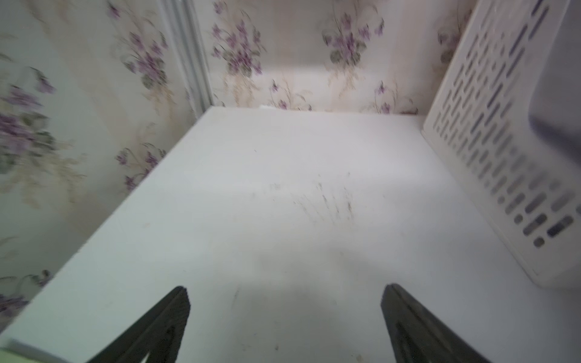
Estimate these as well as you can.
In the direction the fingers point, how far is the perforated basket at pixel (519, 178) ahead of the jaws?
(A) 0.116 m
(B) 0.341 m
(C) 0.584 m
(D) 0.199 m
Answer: (A)
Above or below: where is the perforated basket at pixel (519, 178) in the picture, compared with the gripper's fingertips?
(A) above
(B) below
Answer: (A)
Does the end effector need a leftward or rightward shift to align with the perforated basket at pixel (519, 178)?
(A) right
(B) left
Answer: (A)
